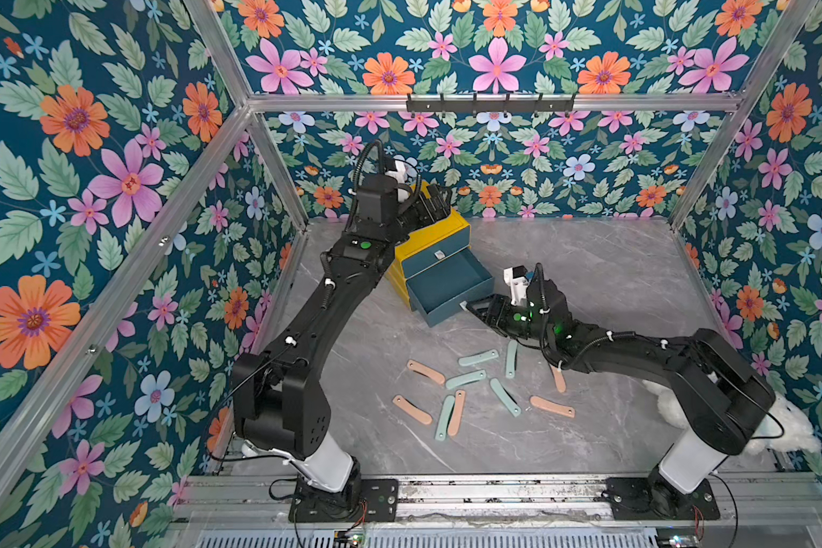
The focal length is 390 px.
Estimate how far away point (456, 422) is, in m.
0.844
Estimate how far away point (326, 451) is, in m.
0.573
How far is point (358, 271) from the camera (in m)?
0.564
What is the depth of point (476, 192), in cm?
118.2
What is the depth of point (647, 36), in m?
0.845
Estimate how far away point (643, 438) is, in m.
0.830
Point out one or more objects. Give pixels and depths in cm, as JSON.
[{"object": "mint knife", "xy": [493, 354], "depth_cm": 93.8}, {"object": "teal top drawer", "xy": [430, 256], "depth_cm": 88.1}, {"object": "black hook rail", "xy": [540, 105], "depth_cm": 91.4}, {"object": "aluminium base rail", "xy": [425, 500], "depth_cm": 76.3}, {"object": "mint knife diagonal", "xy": [512, 405], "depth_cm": 86.6}]
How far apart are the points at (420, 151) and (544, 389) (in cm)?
68.7
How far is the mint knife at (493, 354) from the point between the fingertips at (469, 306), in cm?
16.1
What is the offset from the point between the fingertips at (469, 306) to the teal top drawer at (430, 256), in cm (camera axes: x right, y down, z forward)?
-8.7, -11.0, 2.5
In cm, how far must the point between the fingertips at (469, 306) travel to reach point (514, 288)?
11.2
